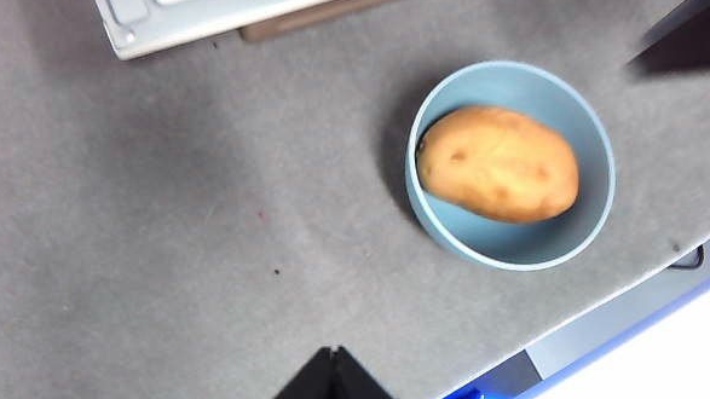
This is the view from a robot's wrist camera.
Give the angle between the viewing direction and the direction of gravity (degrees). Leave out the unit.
20
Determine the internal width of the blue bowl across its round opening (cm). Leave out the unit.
11.3
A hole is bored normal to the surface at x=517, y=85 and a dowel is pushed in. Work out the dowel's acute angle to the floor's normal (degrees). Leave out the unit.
70
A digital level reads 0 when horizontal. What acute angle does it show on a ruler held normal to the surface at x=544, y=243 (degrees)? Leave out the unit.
23
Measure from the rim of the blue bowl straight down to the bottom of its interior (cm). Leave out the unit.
5.3
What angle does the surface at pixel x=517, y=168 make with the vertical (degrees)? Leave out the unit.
78
